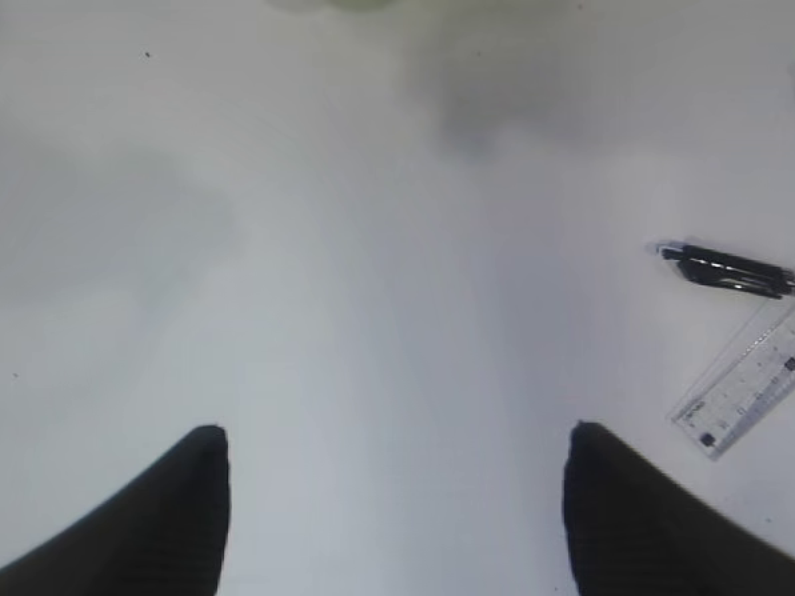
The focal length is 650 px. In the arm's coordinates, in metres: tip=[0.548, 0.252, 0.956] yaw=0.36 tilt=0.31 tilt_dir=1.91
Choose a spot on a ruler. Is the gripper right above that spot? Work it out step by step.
Ruler: at (723, 410)
Going straight down, the gripper lands at: (388, 344)
Gap right in the image ≈ 0.155 m
Gap up in the image ≈ -0.027 m
Image right, in the arm's axes = (cos(yaw), sin(yaw)) = (cos(0.36), sin(0.36)) = (0.936, 0.352)
Image up, in the arm's axes = (-sin(yaw), cos(yaw)) = (-0.352, 0.936)
Move = gap right × image right + gap up × image up = 0.155 × (0.936, 0.352) + (-0.027) × (-0.352, 0.936) = (0.155, 0.029) m
Goal = tip + move = (0.548, 0.252) + (0.155, 0.029) = (0.703, 0.281) m
Length of the move = √(0.155² + 0.029²) = 0.158 m
Lined up (within 0.02 m)? 0.158 ≥ 0.02, so no
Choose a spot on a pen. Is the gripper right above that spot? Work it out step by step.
Pen: at (708, 267)
Going straight down, the gripper lands at: (388, 344)
Gap right in the image ≈ 0.143 m
Gap up in the image ≈ 0.038 m
Image right, in the arm's axes = (cos(yaw), sin(yaw)) = (cos(0.36), sin(0.36)) = (0.936, 0.352)
Image up, in the arm's axes = (-sin(yaw), cos(yaw)) = (-0.352, 0.936)
Move = gap right × image right + gap up × image up = 0.143 × (0.936, 0.352) + 0.038 × (-0.352, 0.936) = (0.120, 0.086) m
Goal = tip + move = (0.548, 0.252) + (0.120, 0.086) = (0.668, 0.338) m
Length of the move = √(0.120² + 0.086²) = 0.148 m
Lined up (within 0.02 m)? 0.148 ≥ 0.02, so no
